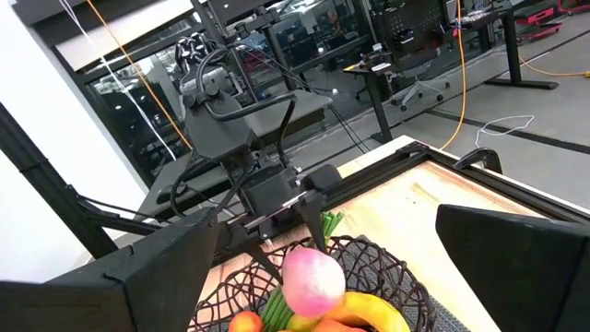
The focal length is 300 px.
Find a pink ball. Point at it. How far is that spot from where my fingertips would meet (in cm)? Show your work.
Where the fingertips would meet: at (329, 216), depth ~ 10.9 cm
Pink ball: at (314, 282), depth ~ 33.9 cm
Ahead = object depth - fingertip depth = 33.9 - 10.9 = 23.0 cm
Right of the fingertips ~ 0.6 cm
Down from the fingertips ~ 11.5 cm
Straight-line distance = sqrt(ahead**2 + right**2 + down**2) = sqrt(23.0**2 + 0.6**2 + 11.5**2) = 25.7 cm
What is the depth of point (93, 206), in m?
0.598
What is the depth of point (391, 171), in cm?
71.0
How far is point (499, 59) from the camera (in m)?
3.705
